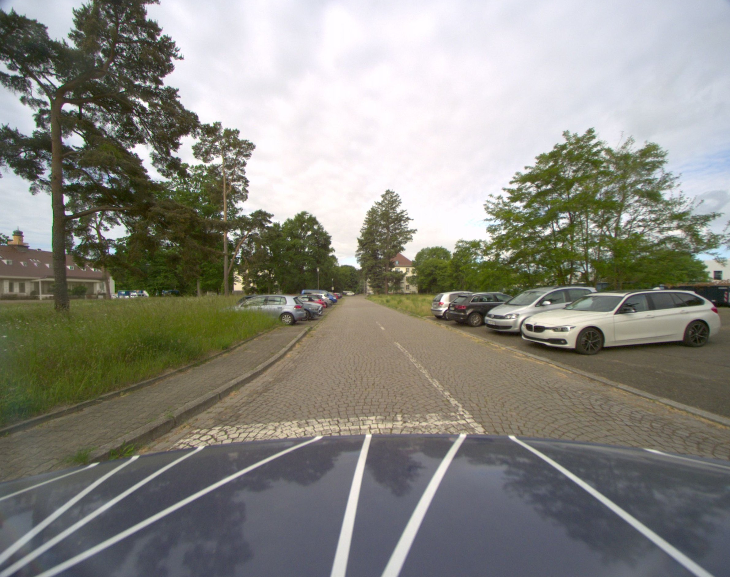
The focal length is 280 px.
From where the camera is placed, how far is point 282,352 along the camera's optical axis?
763cm

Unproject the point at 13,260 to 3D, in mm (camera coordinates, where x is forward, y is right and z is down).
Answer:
(81729, -100614, -7779)

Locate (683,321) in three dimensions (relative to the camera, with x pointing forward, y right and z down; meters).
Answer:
(6.51, 7.59, 0.78)

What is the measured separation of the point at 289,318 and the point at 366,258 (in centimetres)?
6520

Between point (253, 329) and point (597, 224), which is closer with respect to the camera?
point (253, 329)

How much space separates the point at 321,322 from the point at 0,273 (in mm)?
115121

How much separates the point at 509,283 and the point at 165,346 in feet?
50.8

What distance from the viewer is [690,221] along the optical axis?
14897 mm

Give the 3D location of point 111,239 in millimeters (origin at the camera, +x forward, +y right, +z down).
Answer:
(53196, -47499, -9124)

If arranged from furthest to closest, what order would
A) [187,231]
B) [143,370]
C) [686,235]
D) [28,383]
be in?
[686,235], [187,231], [143,370], [28,383]

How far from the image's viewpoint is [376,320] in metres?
15.9

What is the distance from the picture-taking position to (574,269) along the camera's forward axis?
657 inches

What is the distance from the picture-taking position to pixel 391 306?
2975cm

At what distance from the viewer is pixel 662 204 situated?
13.8 m

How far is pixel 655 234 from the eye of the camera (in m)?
17.0

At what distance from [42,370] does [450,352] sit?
7870 mm

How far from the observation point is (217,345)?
7.08m

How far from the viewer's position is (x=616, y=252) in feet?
46.8

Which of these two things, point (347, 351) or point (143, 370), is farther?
point (347, 351)

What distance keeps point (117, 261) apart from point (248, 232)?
1872 inches

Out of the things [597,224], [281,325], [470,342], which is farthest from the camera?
[597,224]

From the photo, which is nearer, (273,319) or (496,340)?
(496,340)

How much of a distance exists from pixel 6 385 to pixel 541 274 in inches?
870
